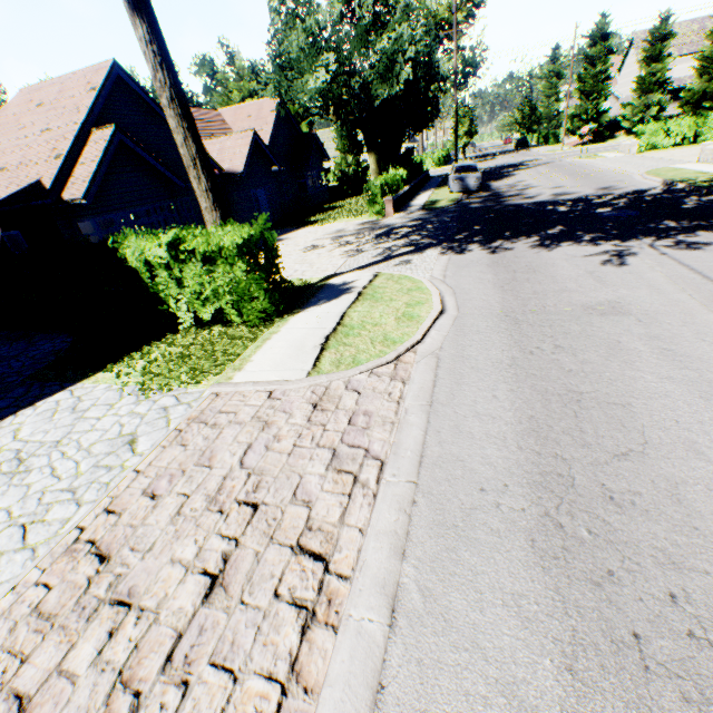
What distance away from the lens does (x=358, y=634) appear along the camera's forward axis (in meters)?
2.64

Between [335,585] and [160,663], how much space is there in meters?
1.36

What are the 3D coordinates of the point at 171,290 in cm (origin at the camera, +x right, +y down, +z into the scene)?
(-427, -153, 820)

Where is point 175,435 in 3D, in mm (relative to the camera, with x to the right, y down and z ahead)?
(-2610, 1133, 5141)

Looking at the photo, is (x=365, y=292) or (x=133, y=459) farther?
(x=365, y=292)

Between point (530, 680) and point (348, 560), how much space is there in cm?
149

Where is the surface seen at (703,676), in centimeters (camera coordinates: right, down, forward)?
(213, 196, 219)

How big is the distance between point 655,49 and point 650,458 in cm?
5561

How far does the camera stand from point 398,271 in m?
10.3

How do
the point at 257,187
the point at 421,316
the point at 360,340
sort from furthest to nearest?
the point at 257,187, the point at 421,316, the point at 360,340

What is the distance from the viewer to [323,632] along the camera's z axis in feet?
8.81

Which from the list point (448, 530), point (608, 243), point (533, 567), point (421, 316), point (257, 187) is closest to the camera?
point (533, 567)

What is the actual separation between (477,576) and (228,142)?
2521 centimetres

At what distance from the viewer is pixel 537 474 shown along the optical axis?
11.9ft

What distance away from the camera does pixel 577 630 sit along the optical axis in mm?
2475

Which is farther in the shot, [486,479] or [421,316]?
[421,316]

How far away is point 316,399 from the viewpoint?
530cm

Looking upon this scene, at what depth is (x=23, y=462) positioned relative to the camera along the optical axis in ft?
16.8

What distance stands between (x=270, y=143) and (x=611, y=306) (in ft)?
85.0

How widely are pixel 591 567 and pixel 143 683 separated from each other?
344cm

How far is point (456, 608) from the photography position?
2.69 m

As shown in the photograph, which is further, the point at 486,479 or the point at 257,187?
the point at 257,187

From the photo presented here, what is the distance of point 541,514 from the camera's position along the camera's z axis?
3246 mm
